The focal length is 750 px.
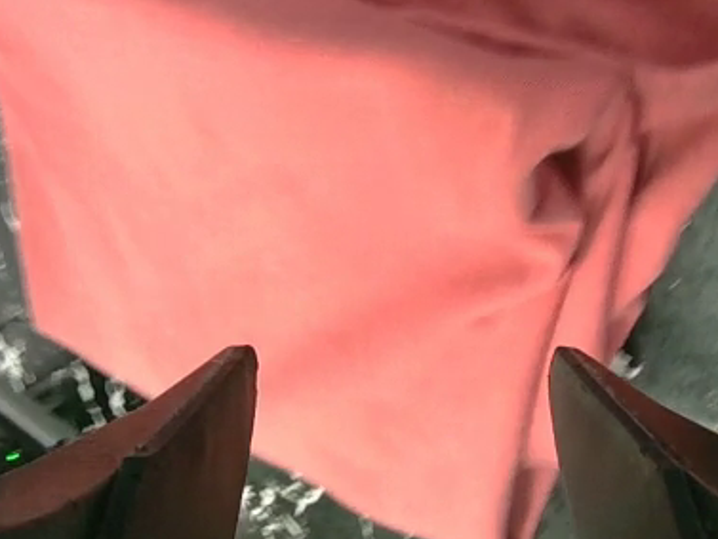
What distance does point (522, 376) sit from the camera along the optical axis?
207mm

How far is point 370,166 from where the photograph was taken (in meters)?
0.203

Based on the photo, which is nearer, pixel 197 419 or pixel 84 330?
pixel 197 419

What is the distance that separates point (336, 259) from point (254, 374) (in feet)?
0.319

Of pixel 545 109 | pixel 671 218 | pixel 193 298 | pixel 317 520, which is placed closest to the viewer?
pixel 545 109

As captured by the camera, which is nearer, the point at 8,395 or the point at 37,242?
the point at 37,242

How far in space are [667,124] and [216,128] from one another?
0.137 metres

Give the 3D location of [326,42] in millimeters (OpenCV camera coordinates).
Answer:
(-8, -54, 177)

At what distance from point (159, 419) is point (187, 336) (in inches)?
8.32

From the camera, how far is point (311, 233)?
0.239 metres

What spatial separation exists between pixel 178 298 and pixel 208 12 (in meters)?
0.134

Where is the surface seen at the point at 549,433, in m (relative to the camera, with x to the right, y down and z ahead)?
(0.057, 0.049, 0.220)

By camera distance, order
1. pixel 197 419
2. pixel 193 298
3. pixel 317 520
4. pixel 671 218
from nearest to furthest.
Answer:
pixel 197 419 → pixel 671 218 → pixel 193 298 → pixel 317 520

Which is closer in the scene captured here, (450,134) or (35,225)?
(450,134)

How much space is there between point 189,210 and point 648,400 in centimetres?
19.9

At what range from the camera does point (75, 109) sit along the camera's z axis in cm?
28.2

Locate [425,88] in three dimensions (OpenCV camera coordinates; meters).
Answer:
(0.014, -0.039, 0.160)

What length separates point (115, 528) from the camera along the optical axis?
0.258ft

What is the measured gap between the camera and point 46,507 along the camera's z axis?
2.88 inches

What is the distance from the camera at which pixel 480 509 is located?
24.9cm

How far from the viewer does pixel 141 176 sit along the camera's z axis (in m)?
0.280

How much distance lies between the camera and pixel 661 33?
6.62 inches

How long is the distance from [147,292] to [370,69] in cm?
17.8
